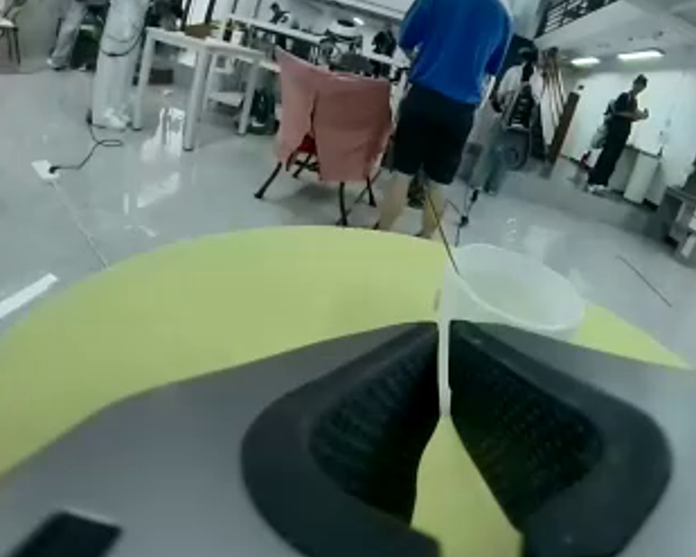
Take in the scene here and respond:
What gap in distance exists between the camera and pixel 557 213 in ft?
11.15

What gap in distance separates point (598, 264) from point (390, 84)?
7.584 feet

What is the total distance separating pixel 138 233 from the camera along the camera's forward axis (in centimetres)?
163.8

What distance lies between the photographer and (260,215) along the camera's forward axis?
2.02 meters

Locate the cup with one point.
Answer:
(507, 289)

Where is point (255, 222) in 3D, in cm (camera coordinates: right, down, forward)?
(-51.8, -29.4, 194.8)

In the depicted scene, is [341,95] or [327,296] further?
[341,95]

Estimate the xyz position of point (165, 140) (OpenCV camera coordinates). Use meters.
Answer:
(-1.531, -0.998, 2.608)

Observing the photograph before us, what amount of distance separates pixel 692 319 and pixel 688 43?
4.50 metres

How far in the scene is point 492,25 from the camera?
3.816 feet

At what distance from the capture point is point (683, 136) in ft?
9.91

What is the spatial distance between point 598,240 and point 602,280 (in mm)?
1026

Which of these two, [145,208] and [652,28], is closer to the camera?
[145,208]

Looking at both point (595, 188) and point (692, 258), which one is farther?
point (595, 188)

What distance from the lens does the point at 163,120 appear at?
2.99 meters

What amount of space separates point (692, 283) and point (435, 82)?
335.9 centimetres

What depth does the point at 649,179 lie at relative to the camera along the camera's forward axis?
3.58 m

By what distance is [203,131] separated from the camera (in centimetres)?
299.0
